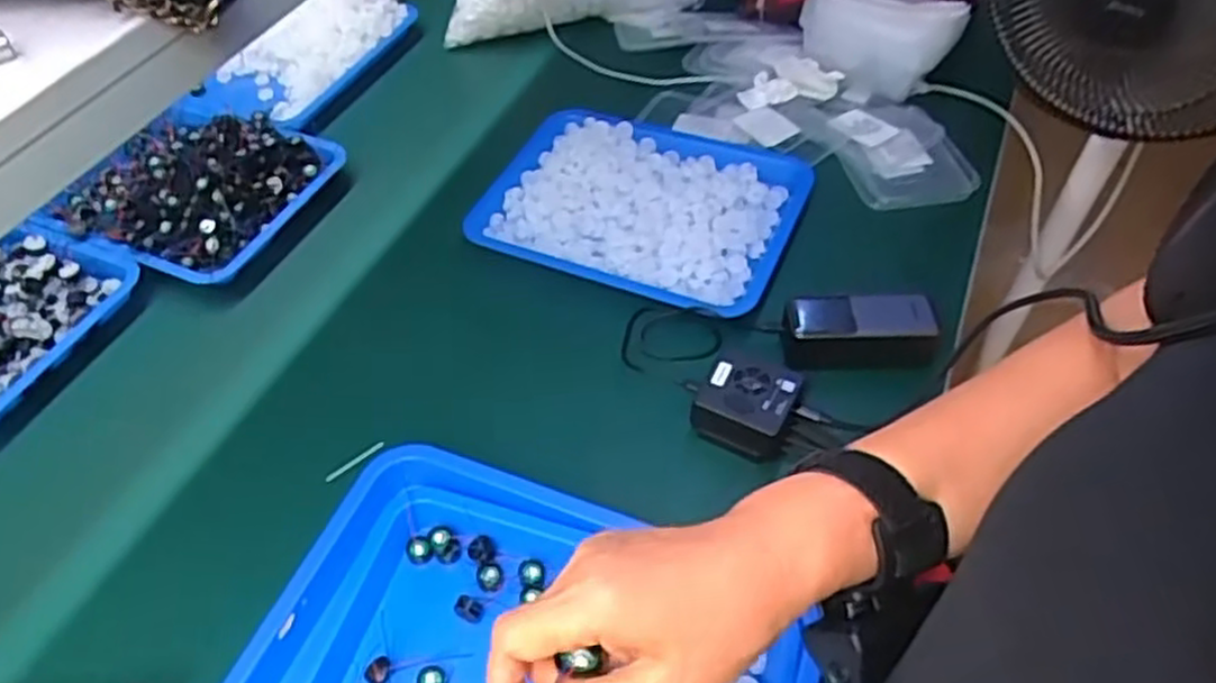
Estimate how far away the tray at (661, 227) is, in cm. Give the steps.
Endpoints: (509, 165), (787, 248)
Actual size: about 31.4 cm
Size in the image = sqrt((787 - 509)^2 + (248 - 165)^2) = 290 px
Focal length: about 820 px
Distance = focal length * actual size / size in the image = 820 * 31.4 / 290 = 88.8 cm
